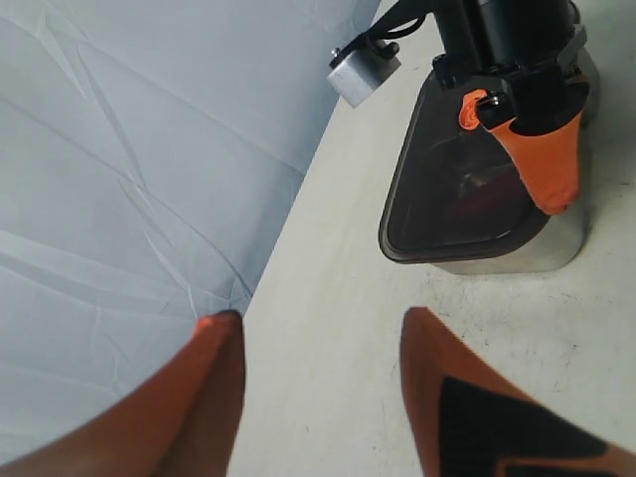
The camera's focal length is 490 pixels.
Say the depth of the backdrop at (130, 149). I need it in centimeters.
I'd estimate 67.2 cm.

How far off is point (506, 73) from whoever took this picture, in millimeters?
The depth is 275 mm.

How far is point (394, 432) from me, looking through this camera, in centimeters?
I'd say 40.9 cm.

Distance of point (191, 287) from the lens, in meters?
That's 0.723 m.

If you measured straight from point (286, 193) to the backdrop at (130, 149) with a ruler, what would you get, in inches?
They're about 9.9 in apart.

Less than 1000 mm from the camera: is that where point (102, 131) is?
yes

